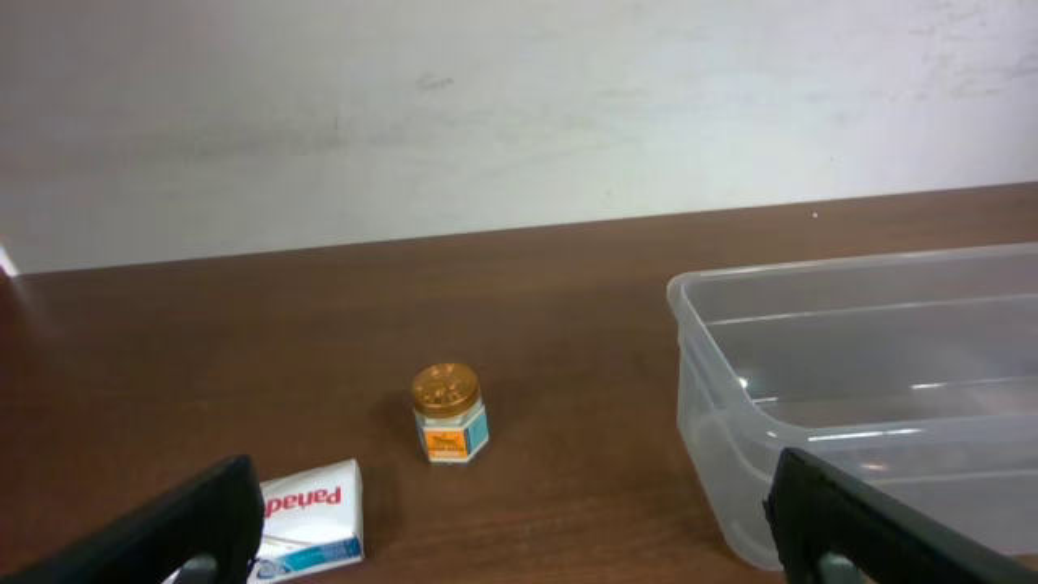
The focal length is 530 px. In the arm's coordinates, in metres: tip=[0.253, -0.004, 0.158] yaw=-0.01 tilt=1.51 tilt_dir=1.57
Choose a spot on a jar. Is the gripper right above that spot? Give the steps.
Jar: at (445, 388)
Spot straight below the gripper: below the image
Gap right in the image ≈ -0.051 m
Gap up in the image ≈ 0.167 m
Image right, in the arm's axes = (cos(yaw), sin(yaw)) = (cos(-0.01), sin(-0.01)) = (1.000, -0.010)
Image up, in the arm's axes = (-sin(yaw), cos(yaw)) = (0.010, 1.000)
Move = gap right × image right + gap up × image up = -0.051 × (1.000, -0.010) + 0.167 × (0.010, 1.000) = (-0.049, 0.168) m
Target = tip + move = (0.253, -0.004) + (-0.049, 0.168) = (0.204, 0.164) m
Length of the move = √((-0.049)² + 0.168²) = 0.175 m
Lined up (within 0.02 m)? 0.175 ≥ 0.02, so no
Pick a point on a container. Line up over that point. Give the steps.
Container: at (860, 359)
Spot straight below the gripper: below the image
Gap right in the image ≈ 0.203 m
Gap up in the image ≈ 0.199 m
Image right, in the arm's axes = (cos(yaw), sin(yaw)) = (cos(-0.01), sin(-0.01)) = (1.000, -0.010)
Image up, in the arm's axes = (-sin(yaw), cos(yaw)) = (0.010, 1.000)
Move = gap right × image right + gap up × image up = 0.203 × (1.000, -0.010) + 0.199 × (0.010, 1.000) = (0.205, 0.197) m
Target = tip + move = (0.253, -0.004) + (0.205, 0.197) = (0.458, 0.193) m
Length of the move = √(0.205² + 0.197²) = 0.284 m
Lined up before the move (within 0.02 m)? 0.284 ≥ 0.02, so no
